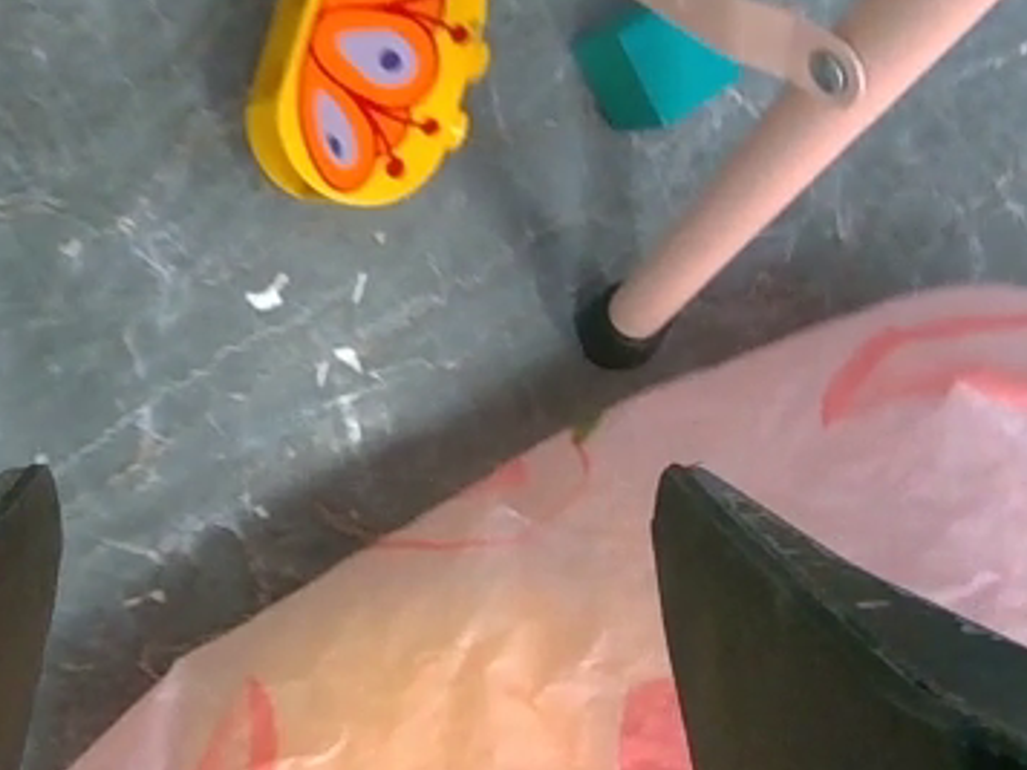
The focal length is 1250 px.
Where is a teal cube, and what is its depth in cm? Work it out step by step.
Position in the image: (653, 64)
Endpoints: (626, 9), (686, 120)
Size in pixels = sqrt((686 - 626)**2 + (120 - 9)**2) = 126 px
Real size ~ 3.0 cm
Depth = focal length * real size / size in pixels = 1250 * 3.0 / 126 = 29.8 cm
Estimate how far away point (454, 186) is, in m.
0.31
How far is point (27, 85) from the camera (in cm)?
27.4
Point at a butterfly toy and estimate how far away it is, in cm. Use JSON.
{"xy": [367, 50], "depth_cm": 26.3}
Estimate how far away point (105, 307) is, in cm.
28.5
